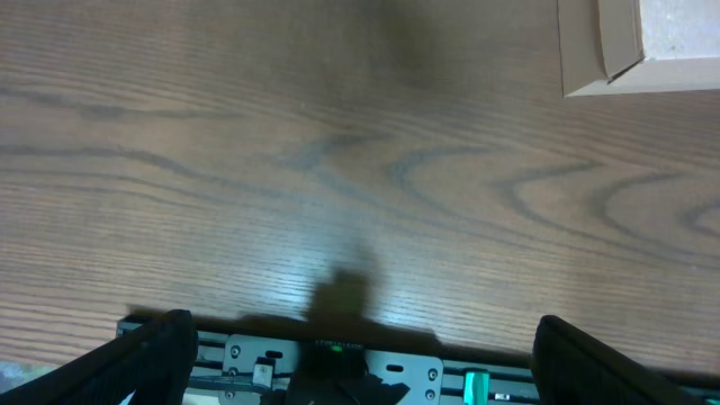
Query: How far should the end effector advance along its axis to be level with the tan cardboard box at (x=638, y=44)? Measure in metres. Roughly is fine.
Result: About 0.22 m
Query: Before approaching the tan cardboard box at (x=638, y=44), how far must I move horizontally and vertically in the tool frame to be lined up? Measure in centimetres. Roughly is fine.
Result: Right by 20 cm / up by 6 cm
